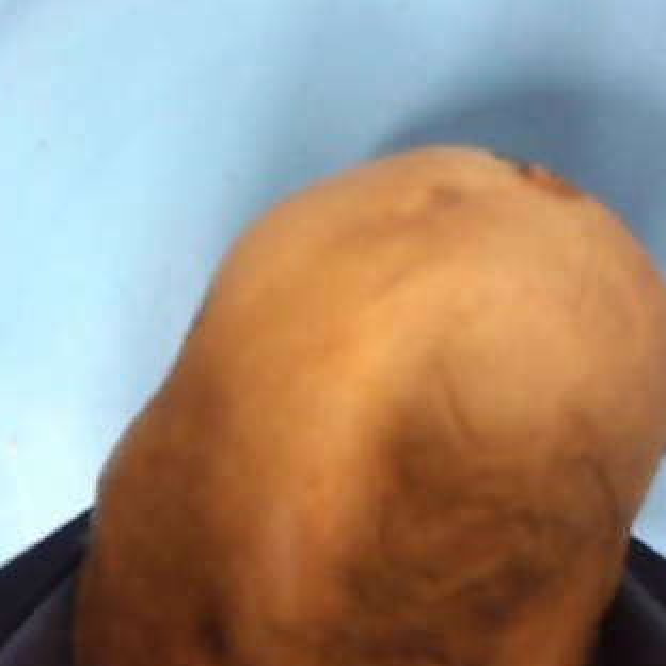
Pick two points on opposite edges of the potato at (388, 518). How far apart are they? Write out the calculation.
Real span ≈ 5.0 cm
Endpoints: (132, 424), (609, 600)
Span in pixels = √((609 - 132)² + (600 - 424)²) = 508 px
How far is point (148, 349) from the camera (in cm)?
14.0
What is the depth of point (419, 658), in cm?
8.2
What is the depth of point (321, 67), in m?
0.129
